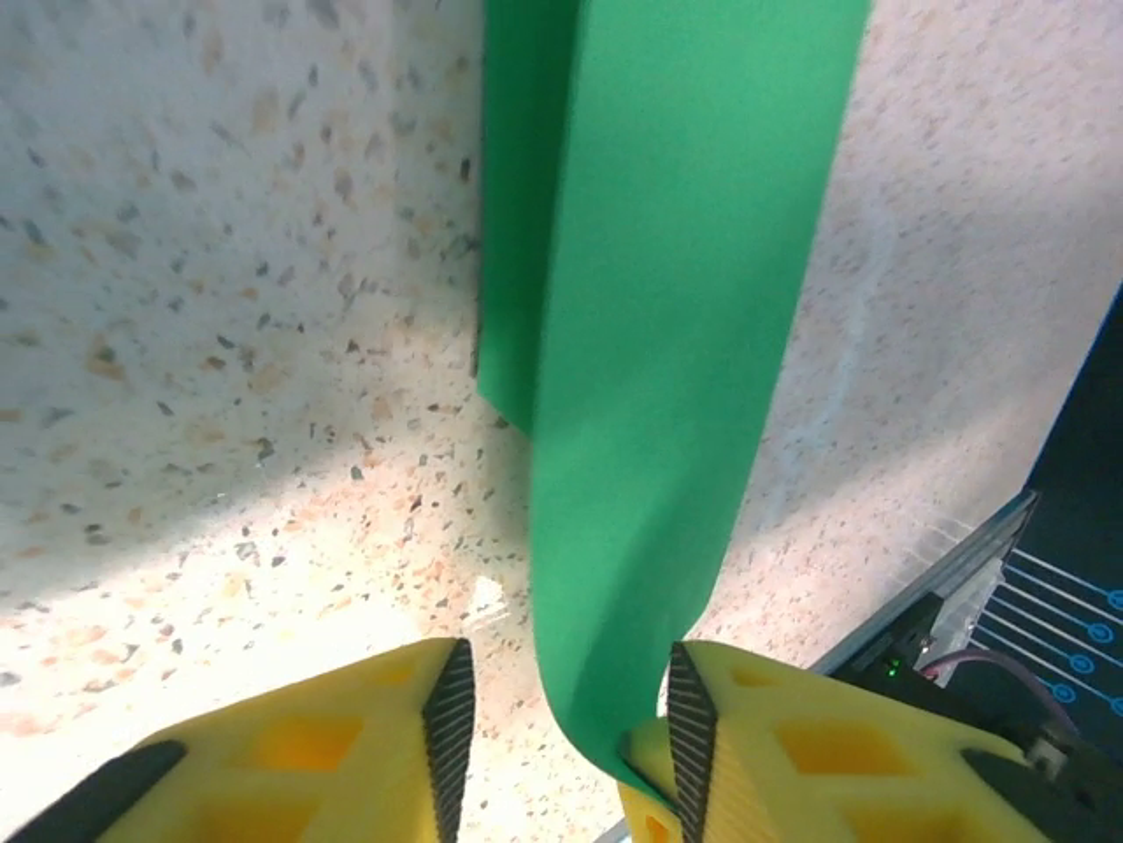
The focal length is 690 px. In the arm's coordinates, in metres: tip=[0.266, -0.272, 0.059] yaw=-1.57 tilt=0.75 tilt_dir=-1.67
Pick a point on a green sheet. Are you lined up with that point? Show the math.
Green sheet: at (704, 115)
Going straight down, the gripper lands at: (390, 507)
Offset right in the picture: about 0.072 m
Offset up in the picture: about 0.060 m
Picture right, in the arm's axes = (cos(yaw), sin(yaw)) = (cos(-1.57), sin(-1.57)) = (0.001, -1.000)
Picture up, in the arm's axes = (-sin(yaw), cos(yaw)) = (1.000, 0.001)
Move = offset right * picture right + offset up * picture up = 0.072 * (0.001, -1.000) + 0.060 * (1.000, 0.001) = (0.060, -0.072) m
New position = tip + move = (0.266, -0.272) + (0.060, -0.072) = (0.326, -0.344) m
Distance to move = sqrt(0.060^2 + (-0.072)^2) = 0.094 m
Lined up (within 0.02 m)? 0.094 >= 0.02, so no
